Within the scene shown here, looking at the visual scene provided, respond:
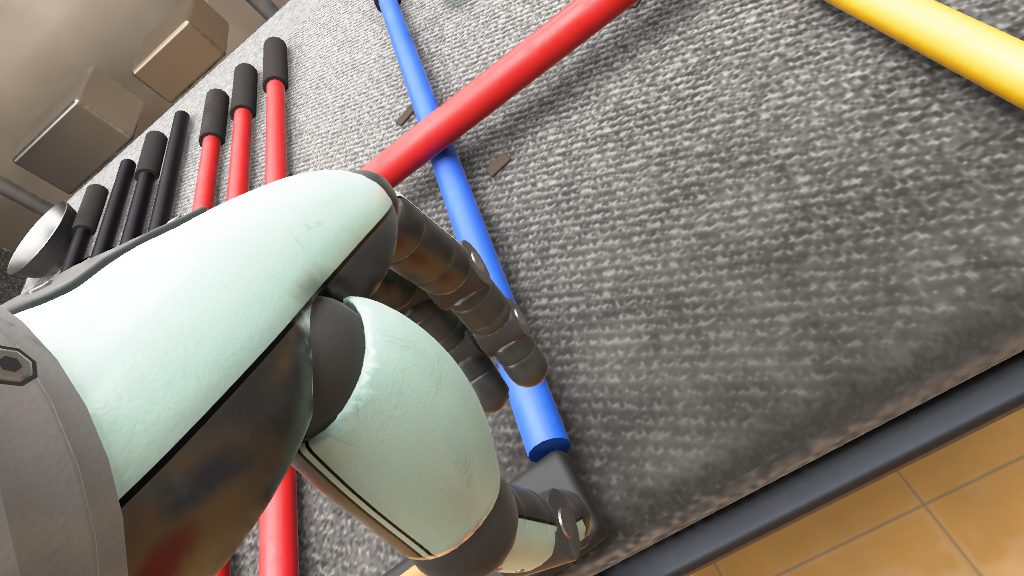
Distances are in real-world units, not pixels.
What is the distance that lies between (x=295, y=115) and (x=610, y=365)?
673mm

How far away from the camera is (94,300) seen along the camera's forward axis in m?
0.07

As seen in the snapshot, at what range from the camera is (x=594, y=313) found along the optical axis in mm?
396

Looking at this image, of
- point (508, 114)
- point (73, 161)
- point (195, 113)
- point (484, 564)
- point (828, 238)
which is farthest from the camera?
point (73, 161)

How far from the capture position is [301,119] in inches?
32.77

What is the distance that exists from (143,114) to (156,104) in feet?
0.20

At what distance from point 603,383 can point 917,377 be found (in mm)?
160

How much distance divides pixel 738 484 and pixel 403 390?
10.72 inches

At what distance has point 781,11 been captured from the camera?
17.42 inches

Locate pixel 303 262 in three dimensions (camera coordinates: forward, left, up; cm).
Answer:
(8.9, 3.1, 0.4)

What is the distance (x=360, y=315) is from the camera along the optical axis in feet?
0.30

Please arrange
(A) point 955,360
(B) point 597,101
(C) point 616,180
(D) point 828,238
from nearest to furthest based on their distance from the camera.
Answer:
(A) point 955,360 < (D) point 828,238 < (C) point 616,180 < (B) point 597,101

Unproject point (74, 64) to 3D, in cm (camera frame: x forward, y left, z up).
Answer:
(195.1, 142.3, 72.7)

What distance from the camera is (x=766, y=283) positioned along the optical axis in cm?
34.2

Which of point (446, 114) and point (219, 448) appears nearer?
point (219, 448)

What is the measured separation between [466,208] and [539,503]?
375 mm

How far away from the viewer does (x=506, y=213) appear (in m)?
0.49

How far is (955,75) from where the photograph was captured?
343mm

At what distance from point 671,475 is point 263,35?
45.29 inches

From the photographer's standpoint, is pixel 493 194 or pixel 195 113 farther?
pixel 195 113

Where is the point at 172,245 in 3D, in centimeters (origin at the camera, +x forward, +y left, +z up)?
(8.0, 4.5, 0.6)

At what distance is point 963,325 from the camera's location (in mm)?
281

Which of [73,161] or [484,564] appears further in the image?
[73,161]
